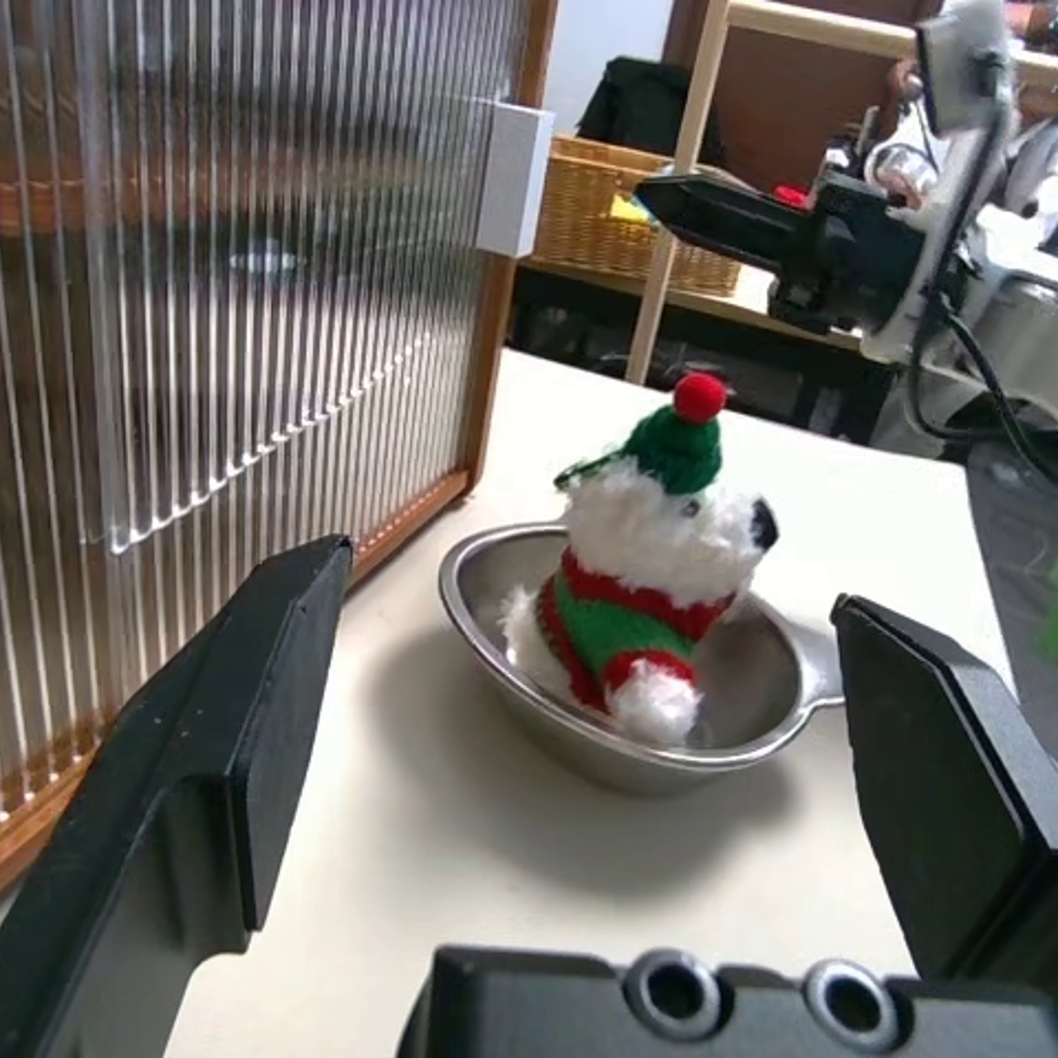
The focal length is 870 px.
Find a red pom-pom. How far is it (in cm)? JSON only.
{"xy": [699, 397], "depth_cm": 24.8}
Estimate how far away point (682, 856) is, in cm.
27.2
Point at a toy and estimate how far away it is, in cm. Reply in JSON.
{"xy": [664, 549], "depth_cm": 26.9}
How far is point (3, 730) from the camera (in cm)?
19.1
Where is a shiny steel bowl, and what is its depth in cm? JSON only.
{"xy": [761, 682], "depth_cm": 31.3}
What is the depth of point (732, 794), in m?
0.300
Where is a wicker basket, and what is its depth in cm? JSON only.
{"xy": [580, 232], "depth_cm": 103.0}
